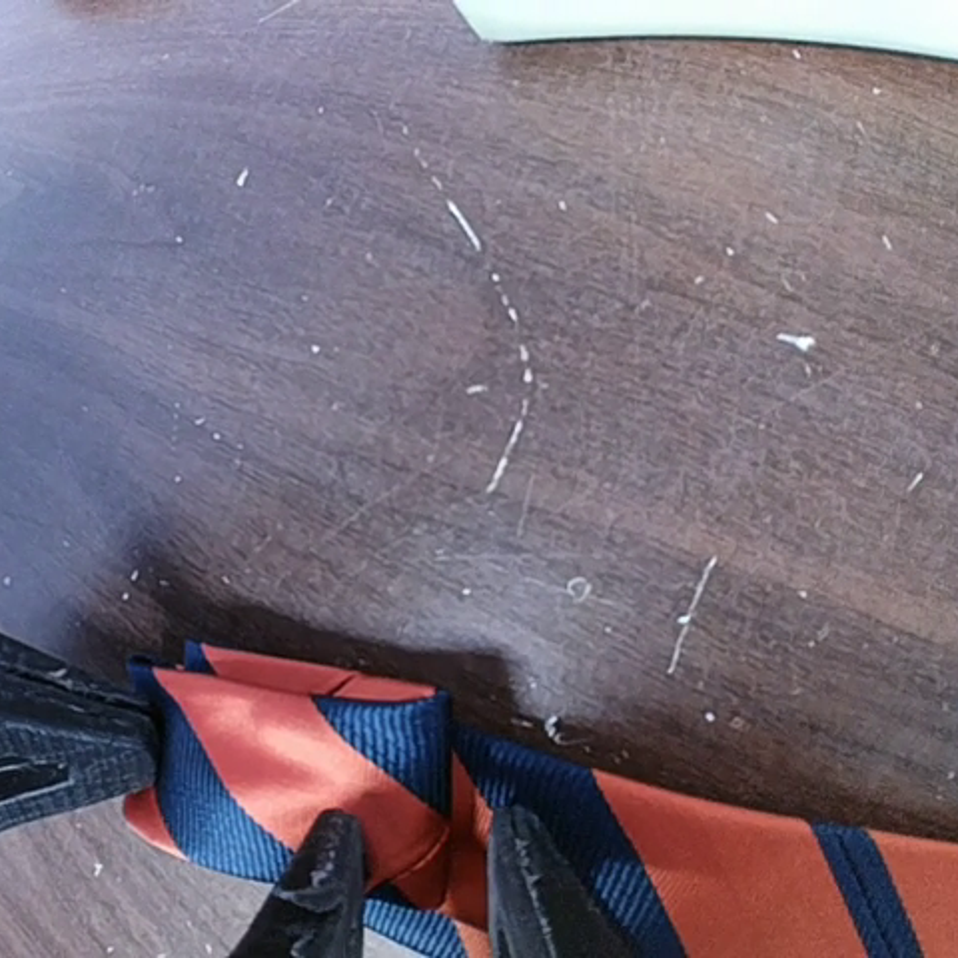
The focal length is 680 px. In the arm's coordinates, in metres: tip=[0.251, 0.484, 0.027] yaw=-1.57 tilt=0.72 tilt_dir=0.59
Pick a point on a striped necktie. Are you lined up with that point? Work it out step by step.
Striped necktie: at (270, 739)
Spot straight below the gripper: (425, 839)
Error right in the image: about -0.022 m
Error up in the image: about 0.015 m
Image right, in the arm's axes = (cos(yaw), sin(yaw)) = (cos(-1.57), sin(-1.57)) = (0.001, -1.000)
Image up, in the arm's axes = (-sin(yaw), cos(yaw)) = (1.000, 0.001)
Move = error right * image right + error up * image up = -0.022 * (0.001, -1.000) + 0.015 * (1.000, 0.001) = (0.015, 0.022) m
Goal = tip + move = (0.251, 0.484) + (0.015, 0.022) = (0.266, 0.506) m
Length of the move = sqrt(0.015^2 + 0.022^2) = 0.027 m
Lined up (within 0.02 m)? 0.027 >= 0.02, so no
